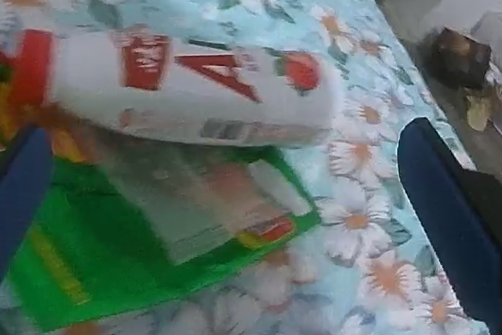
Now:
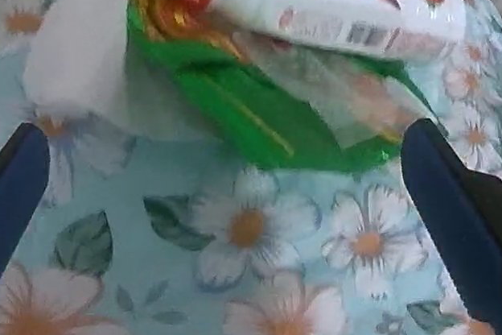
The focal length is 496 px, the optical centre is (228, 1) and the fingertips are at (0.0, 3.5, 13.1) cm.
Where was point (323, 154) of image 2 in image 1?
[136, 287]
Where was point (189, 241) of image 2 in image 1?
out of view
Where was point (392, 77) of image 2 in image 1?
[263, 161]
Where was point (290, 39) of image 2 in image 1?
[136, 136]
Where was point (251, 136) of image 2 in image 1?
[41, 283]
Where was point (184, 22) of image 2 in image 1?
[29, 114]
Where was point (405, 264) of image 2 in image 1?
out of view
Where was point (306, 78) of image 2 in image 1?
[154, 176]
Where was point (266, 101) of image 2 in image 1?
[89, 220]
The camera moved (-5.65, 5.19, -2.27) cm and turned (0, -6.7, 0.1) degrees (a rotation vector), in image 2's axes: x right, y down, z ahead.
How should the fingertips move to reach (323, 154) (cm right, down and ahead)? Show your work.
Match in image 1: (136, 287)
Lens distortion: too large to triangulate
Estimated depth ≈ 19.9 cm
Right of the camera ≈ 4.0 cm
Down from the camera ≈ 6.4 cm
From the fingertips = (right, down, depth) − fingertips = (4.0, 6.4, 19.9) − (0.0, 3.5, 13.1) = (4.0, 2.9, 6.8) cm
Between the fingers? no
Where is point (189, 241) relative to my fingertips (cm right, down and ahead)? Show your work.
Match in image 1: out of view, so can't triangulate
Estimated depth ≈ 19.7 cm
Right of the camera ≈ -1.7 cm
Down from the camera ≈ 10.4 cm
From the fingertips = (right, down, depth) − fingertips = (-1.7, 10.4, 19.7) − (0.0, 3.5, 13.1) = (-1.7, 6.9, 6.6) cm
Between the fingers? no
